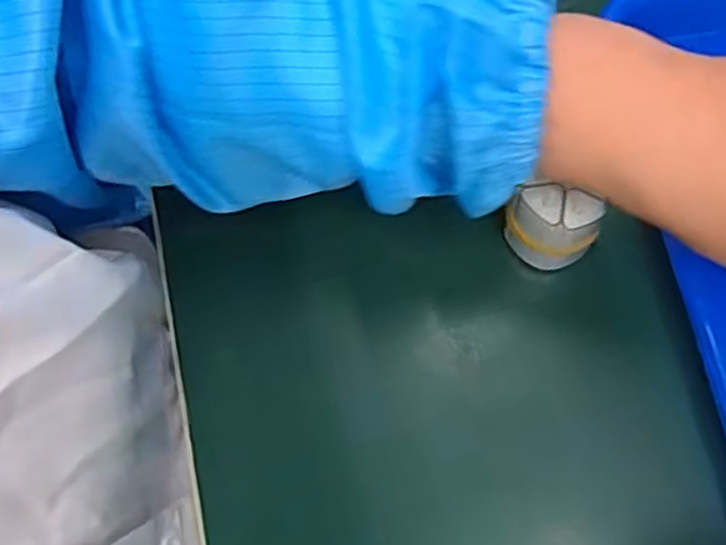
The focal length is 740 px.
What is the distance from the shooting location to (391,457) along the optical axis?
1.622ft

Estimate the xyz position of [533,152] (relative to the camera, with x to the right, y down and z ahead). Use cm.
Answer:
(5.5, -3.9, 23.0)

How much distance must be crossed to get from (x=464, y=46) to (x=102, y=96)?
0.13 m

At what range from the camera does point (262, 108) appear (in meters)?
0.25

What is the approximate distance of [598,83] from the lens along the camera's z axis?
0.722 ft

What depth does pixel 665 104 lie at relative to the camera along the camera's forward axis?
0.711ft

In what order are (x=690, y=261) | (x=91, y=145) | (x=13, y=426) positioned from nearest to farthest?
(x=13, y=426)
(x=91, y=145)
(x=690, y=261)

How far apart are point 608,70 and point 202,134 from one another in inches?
5.53

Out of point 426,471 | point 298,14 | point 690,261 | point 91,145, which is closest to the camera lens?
point 298,14

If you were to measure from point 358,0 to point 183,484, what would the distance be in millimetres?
213

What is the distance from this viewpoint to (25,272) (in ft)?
0.75

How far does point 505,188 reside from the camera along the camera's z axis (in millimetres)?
248

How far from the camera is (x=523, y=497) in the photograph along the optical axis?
1.473 ft

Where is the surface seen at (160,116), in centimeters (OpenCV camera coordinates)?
(-7.0, -5.6, 26.2)

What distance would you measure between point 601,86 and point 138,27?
6.01 inches

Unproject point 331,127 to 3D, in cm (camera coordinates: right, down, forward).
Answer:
(-1.0, -5.0, 24.8)

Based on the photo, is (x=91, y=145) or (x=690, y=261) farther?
(x=690, y=261)

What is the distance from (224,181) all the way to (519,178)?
0.12m

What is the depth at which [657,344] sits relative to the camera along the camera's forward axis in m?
0.34

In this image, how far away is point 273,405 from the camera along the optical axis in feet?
1.64

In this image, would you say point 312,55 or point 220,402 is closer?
point 312,55

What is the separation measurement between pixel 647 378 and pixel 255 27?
0.782 feet

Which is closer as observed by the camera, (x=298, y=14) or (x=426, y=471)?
(x=298, y=14)
